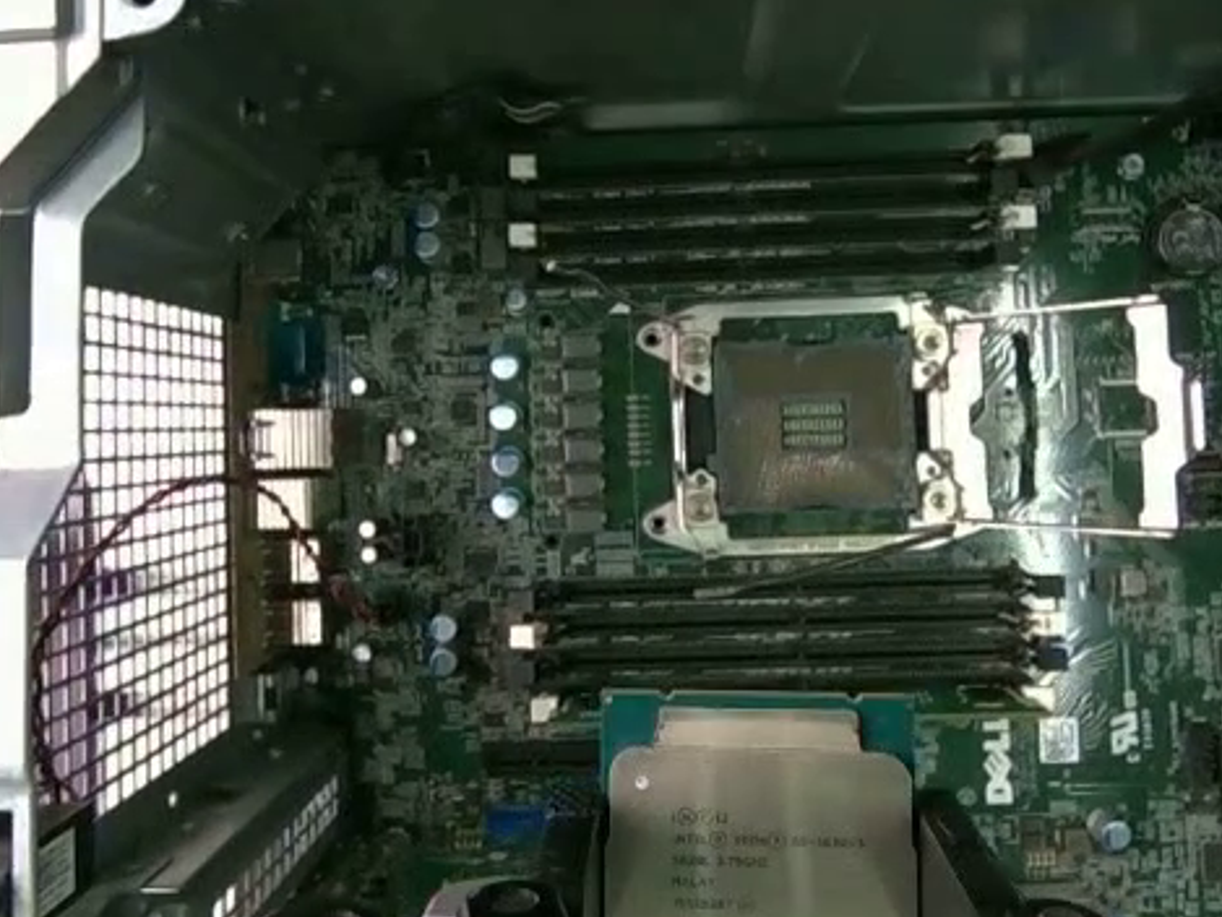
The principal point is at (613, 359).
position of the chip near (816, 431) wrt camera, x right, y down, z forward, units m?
(0.060, 0.021, 0.304)
